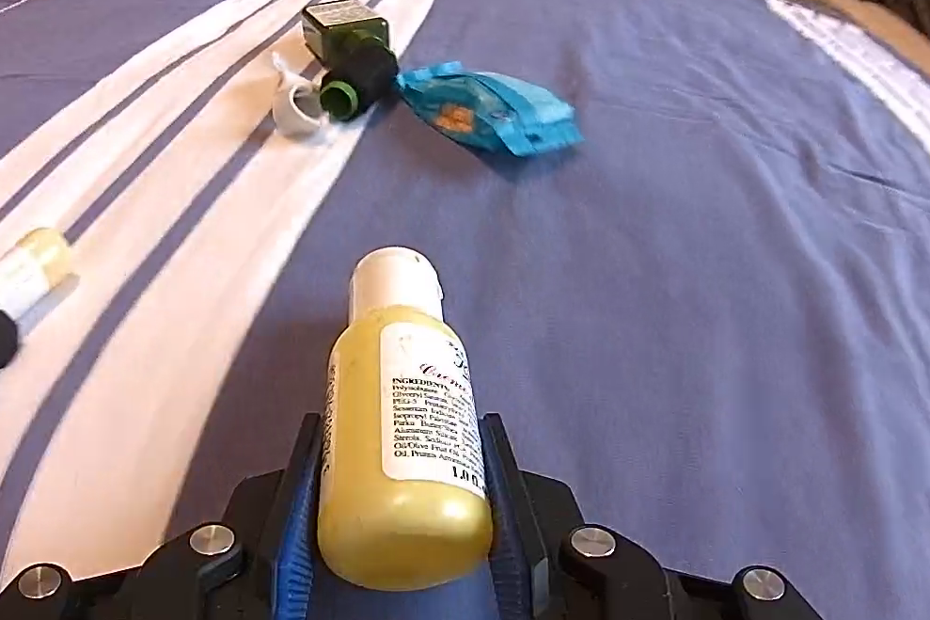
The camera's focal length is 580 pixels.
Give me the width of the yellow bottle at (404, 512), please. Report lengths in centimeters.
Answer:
2.8 centimeters
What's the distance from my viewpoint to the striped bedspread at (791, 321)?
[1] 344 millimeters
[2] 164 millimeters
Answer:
2
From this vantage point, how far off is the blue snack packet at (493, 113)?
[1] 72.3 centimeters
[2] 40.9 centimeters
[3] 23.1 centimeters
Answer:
3
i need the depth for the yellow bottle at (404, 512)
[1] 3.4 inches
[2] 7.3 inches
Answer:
1
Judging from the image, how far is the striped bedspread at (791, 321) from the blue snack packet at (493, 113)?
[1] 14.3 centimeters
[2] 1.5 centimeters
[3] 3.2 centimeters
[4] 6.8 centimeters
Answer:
1
